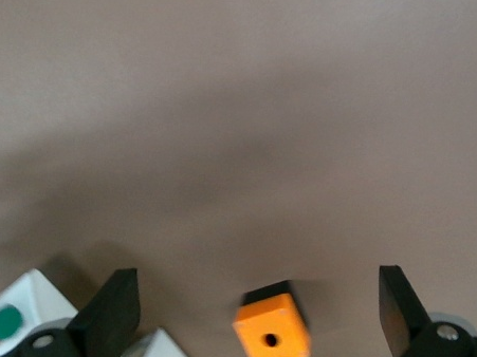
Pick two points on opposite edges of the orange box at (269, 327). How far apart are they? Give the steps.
Physical span: about 8.7 cm
Opposite edges: (239, 338), (302, 317)
Span in the image = sqrt((302 - 239)^2 + (338 - 317)^2) = 66 px
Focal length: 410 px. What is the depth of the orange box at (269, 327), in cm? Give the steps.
Depth = focal length * physical span / span in the image = 410 * 8.7 / 66 = 54.0 cm
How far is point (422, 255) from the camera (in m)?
0.547
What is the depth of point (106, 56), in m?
0.528
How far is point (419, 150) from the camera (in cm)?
51.7
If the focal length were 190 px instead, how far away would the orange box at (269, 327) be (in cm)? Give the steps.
Depth = focal length * physical span / span in the image = 190 * 8.7 / 66 = 25.0 cm
